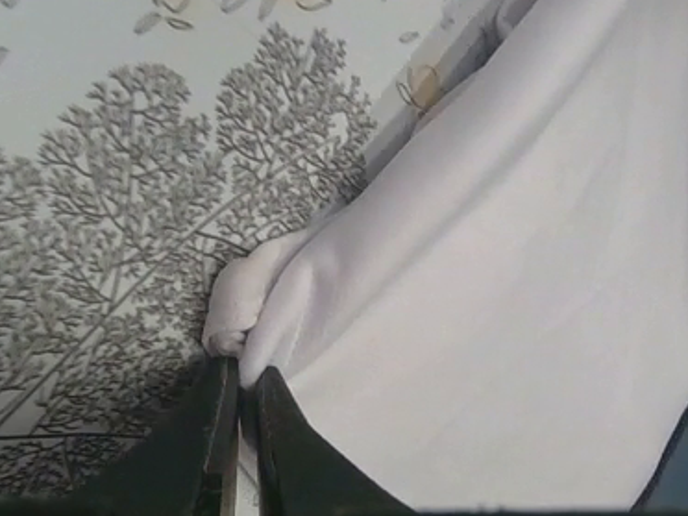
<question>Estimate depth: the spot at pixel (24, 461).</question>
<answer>Roughly 4.6 in.</answer>
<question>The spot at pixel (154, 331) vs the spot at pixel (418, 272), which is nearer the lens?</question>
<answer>The spot at pixel (154, 331).</answer>
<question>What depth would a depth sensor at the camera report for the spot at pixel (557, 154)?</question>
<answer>Roughly 8.8 in.</answer>
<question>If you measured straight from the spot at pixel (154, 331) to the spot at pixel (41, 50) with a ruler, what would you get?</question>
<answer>Roughly 2.1 in.</answer>
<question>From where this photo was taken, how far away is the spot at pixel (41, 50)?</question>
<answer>Roughly 4.1 in.</answer>
